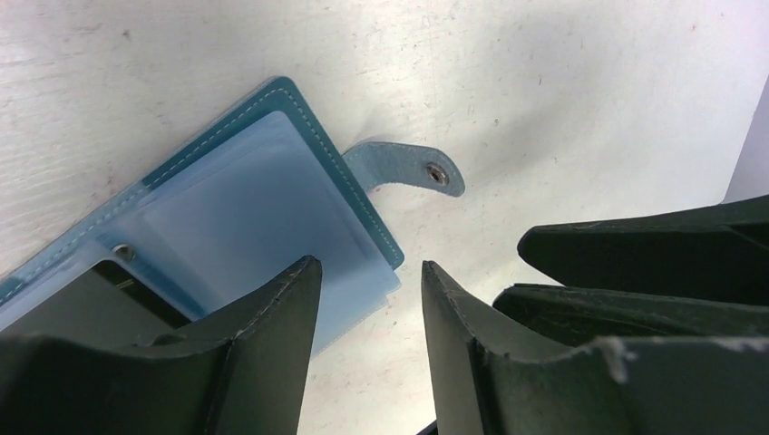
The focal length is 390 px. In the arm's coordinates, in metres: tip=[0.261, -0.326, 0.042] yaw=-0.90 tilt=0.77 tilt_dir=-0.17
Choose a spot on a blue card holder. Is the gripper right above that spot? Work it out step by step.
Blue card holder: at (252, 203)
Where the gripper would land: (342, 247)
Gap right in the picture: about -0.034 m
Gap up in the picture: about 0.025 m
Picture right, in the arm's axes = (cos(yaw), sin(yaw)) = (cos(-0.90), sin(-0.90)) = (0.622, -0.783)
Picture up, in the arm's axes = (-sin(yaw), cos(yaw)) = (0.783, 0.622)
Move = gap right * picture right + gap up * picture up = -0.034 * (0.622, -0.783) + 0.025 * (0.783, 0.622) = (-0.002, 0.042) m
Target = tip + move = (0.261, -0.326) + (-0.002, 0.042) = (0.259, -0.284) m
Distance to move = sqrt((-0.002)^2 + 0.042^2) = 0.042 m
Lined up (within 0.02 m)? 0.042 >= 0.02, so no
